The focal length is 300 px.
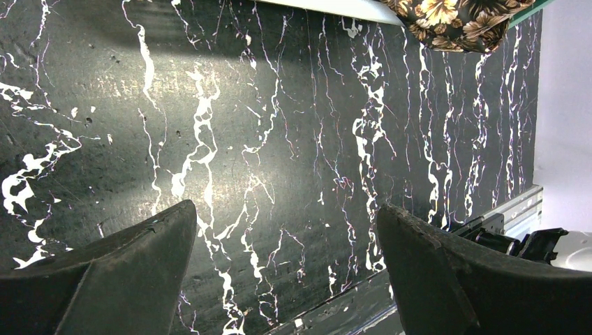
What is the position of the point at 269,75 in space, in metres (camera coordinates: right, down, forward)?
(-0.020, -0.093, 0.295)

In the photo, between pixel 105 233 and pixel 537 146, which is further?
pixel 537 146

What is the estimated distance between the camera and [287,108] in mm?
311

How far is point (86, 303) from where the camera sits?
0.069 meters

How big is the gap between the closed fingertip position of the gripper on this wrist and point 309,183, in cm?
18.9

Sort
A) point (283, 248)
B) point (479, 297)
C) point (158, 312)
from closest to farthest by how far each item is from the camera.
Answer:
1. point (479, 297)
2. point (158, 312)
3. point (283, 248)

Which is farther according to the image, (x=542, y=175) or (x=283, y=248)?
(x=542, y=175)

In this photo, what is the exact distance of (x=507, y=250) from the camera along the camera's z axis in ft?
1.620

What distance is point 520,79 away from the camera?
58.4cm

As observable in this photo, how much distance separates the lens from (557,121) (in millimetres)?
637

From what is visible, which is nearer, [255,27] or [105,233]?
[105,233]

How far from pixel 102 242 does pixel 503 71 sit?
67.0 centimetres

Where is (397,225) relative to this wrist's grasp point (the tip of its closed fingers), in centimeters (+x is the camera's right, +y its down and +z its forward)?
(4.5, 0.4, -2.8)

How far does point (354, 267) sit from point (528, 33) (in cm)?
57.6

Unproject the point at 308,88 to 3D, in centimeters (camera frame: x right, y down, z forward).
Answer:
(1.9, -8.7, 32.1)

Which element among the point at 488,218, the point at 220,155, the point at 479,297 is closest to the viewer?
the point at 479,297

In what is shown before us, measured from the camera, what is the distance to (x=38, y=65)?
20.2 cm

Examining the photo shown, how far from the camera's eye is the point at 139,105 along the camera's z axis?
0.237 meters

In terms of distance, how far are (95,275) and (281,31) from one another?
0.916 feet

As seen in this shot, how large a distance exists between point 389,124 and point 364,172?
74 mm

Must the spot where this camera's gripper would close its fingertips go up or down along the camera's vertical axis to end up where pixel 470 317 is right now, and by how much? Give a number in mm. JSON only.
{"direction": "down", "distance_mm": 18}

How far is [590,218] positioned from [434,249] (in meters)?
0.814

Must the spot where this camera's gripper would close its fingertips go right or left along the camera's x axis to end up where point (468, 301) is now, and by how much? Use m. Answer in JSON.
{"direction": "right", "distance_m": 0.046}

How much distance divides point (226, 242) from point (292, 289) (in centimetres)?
10.4

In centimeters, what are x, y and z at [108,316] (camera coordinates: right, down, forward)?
(-4.7, 3.8, 7.7)

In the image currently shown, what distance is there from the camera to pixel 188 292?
27.7 centimetres

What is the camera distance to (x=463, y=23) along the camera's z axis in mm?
215
